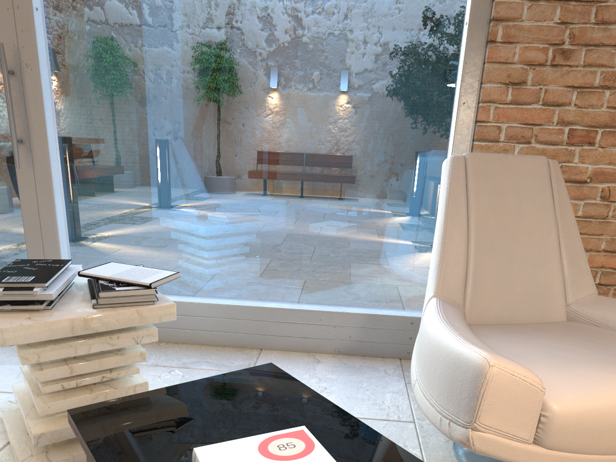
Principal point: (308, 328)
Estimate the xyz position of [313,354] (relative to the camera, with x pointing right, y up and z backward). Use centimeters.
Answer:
(3, -13, -262)

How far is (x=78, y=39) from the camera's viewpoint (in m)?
2.30

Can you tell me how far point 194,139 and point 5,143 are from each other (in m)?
0.91

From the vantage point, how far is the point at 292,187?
2.44 metres

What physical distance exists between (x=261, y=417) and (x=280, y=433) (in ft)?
0.60

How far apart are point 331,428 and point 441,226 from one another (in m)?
0.96

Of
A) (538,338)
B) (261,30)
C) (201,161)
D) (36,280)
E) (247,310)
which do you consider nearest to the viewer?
(36,280)

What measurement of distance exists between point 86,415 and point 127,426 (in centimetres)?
12

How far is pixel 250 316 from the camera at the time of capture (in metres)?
2.60

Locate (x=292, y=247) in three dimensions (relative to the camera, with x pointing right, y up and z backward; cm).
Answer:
(-8, 39, -254)

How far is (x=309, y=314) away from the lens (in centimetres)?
258

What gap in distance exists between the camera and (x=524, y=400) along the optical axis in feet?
4.19

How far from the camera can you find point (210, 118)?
2372 millimetres

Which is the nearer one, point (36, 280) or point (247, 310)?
point (36, 280)

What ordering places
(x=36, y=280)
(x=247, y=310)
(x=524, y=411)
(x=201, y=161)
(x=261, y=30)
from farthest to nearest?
(x=247, y=310)
(x=201, y=161)
(x=261, y=30)
(x=36, y=280)
(x=524, y=411)

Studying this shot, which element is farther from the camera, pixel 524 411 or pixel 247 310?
pixel 247 310

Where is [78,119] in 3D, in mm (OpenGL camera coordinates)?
(-1057, 964, -2415)

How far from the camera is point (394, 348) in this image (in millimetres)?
2602

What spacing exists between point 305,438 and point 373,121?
1690mm

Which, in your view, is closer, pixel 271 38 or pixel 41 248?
pixel 271 38

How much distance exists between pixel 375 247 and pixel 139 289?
4.15 ft

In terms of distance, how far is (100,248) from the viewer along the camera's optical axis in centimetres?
261

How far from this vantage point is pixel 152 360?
2.47 m
